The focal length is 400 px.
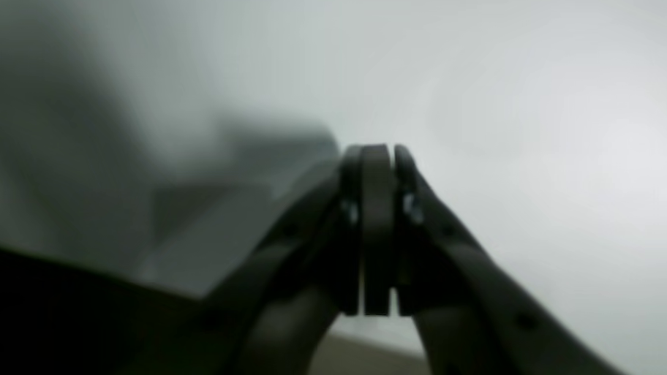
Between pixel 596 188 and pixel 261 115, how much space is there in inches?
4.79

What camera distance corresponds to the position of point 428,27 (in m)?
0.133

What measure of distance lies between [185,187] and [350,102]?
0.237 feet

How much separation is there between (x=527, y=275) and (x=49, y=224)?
0.190 metres

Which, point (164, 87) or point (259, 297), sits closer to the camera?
point (259, 297)

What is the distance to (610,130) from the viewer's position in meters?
0.125

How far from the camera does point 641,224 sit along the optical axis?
12.8cm

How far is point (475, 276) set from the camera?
69mm

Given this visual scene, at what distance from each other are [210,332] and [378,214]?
45 millimetres

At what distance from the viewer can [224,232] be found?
0.525ft

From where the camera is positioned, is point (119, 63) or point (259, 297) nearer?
point (259, 297)

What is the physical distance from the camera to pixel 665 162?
0.123m

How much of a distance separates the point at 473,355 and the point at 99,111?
15.9 cm

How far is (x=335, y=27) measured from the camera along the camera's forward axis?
139 millimetres

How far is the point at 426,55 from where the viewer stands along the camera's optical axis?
134 millimetres

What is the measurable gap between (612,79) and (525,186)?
0.045 m

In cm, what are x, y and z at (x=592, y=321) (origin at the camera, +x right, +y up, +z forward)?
(9.3, -4.8, 13.6)

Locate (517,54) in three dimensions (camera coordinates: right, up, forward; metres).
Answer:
(0.063, 0.045, 0.128)

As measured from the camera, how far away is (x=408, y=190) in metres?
0.096

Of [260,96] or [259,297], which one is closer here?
[259,297]

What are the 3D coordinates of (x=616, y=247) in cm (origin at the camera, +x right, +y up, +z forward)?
(9.9, -2.1, 13.0)
